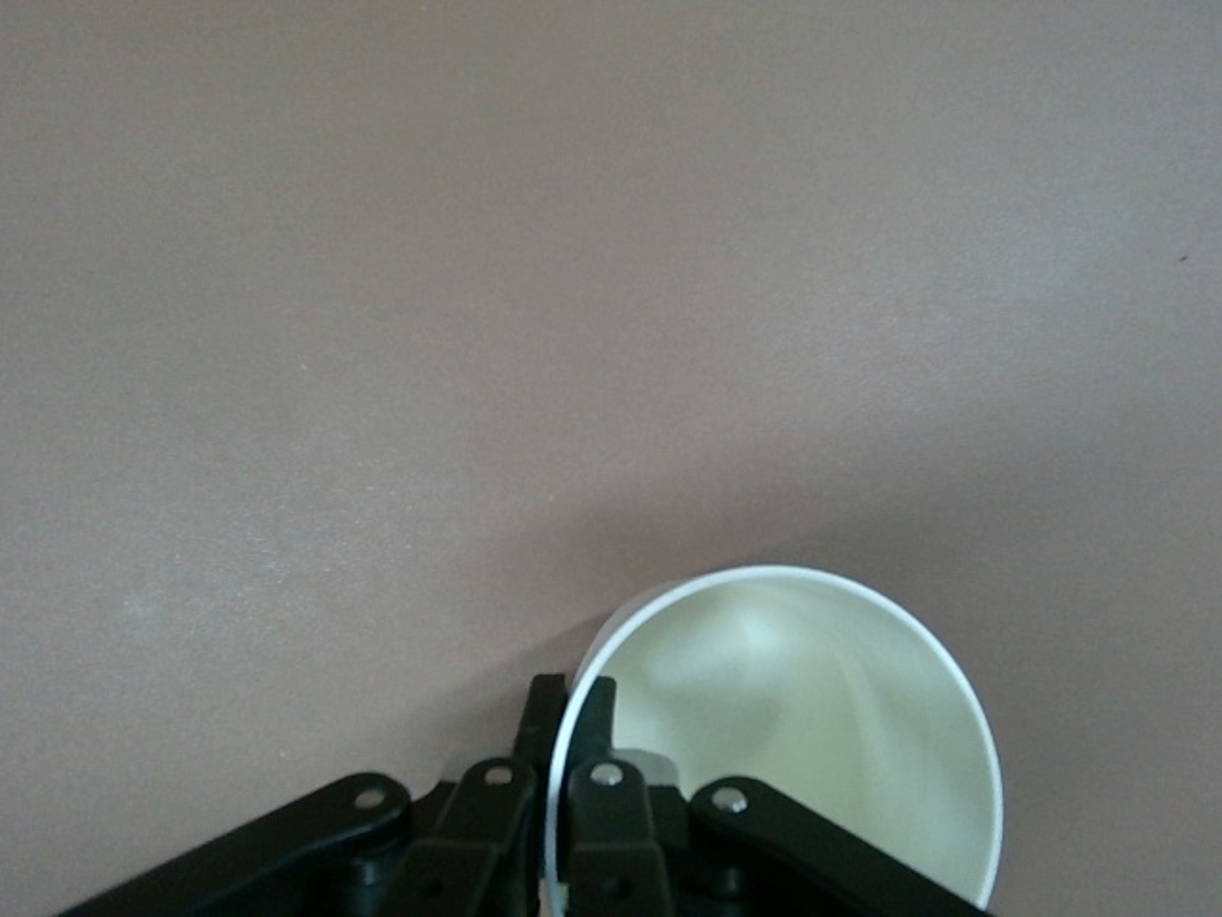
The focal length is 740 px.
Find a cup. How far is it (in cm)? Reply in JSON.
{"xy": [787, 677], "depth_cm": 19.2}
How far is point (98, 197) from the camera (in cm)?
21.8
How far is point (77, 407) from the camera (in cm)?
21.1
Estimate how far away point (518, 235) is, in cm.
22.7
